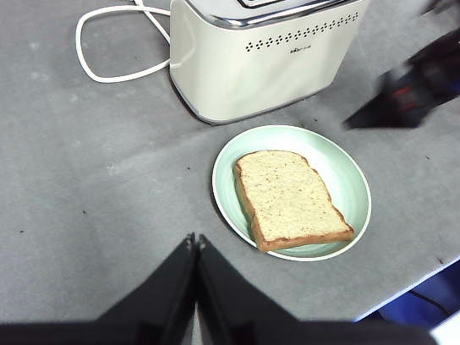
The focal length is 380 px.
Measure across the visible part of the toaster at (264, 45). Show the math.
True size ~ 24.5 cm
Edges: (170, 45), (349, 45)
Size in the image = 349 - 170 = 179 px
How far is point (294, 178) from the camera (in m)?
0.497
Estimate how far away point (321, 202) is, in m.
0.473
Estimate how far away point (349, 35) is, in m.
0.512
